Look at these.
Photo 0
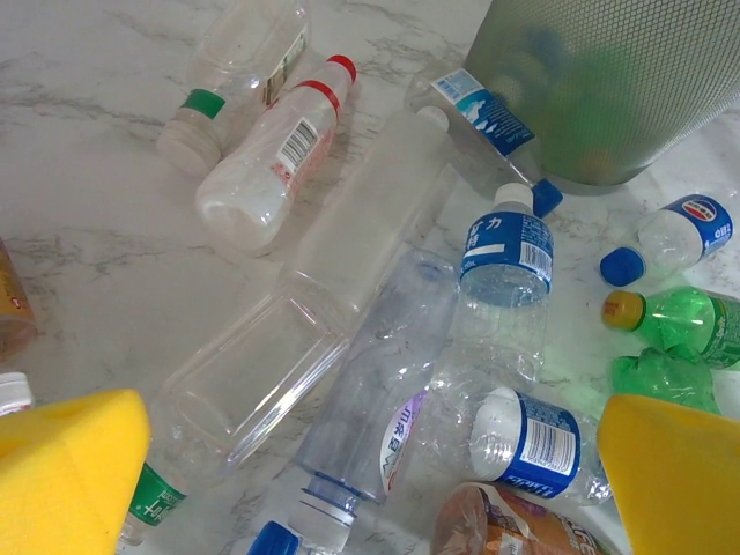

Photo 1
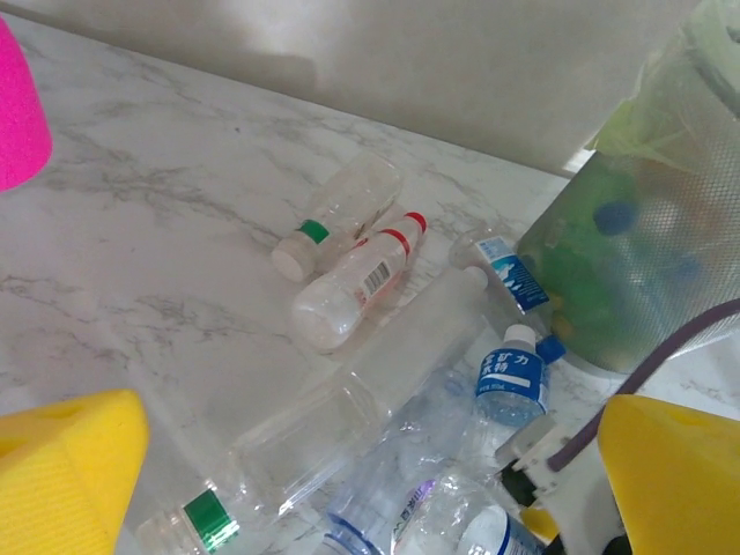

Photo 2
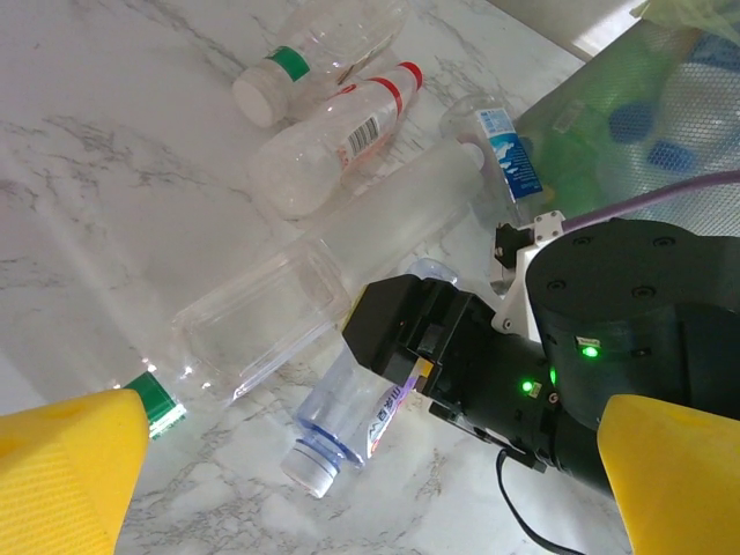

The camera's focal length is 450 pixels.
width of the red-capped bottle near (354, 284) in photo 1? Around 5.7 cm across.
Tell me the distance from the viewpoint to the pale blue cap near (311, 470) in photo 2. Maybe 26.2 cm.
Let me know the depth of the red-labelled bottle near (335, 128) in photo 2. 31.6 cm from the camera.
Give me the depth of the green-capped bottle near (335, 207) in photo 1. Roughly 43.6 cm.
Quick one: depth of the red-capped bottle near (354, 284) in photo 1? 38.9 cm or so.
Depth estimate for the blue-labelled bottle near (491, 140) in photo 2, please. It's about 41.1 cm away.
